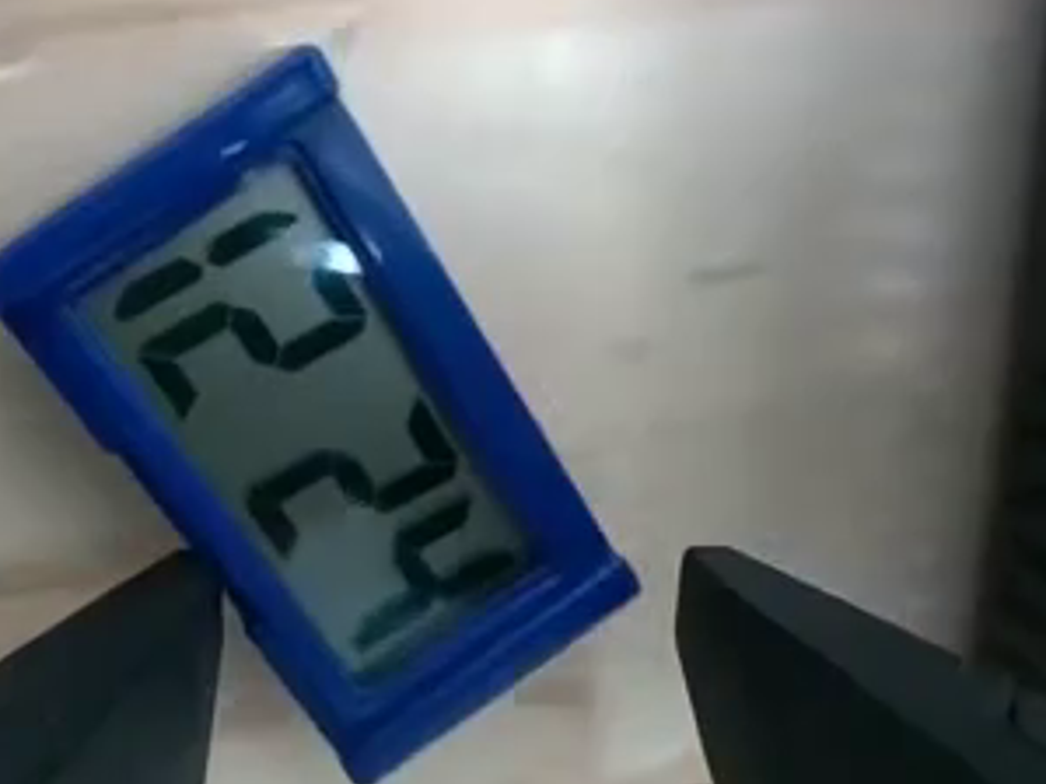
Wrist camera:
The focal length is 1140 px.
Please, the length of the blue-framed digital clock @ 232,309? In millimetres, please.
61 mm
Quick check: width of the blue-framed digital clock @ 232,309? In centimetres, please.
3.3 cm
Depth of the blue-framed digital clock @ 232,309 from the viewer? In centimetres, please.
10.2 cm
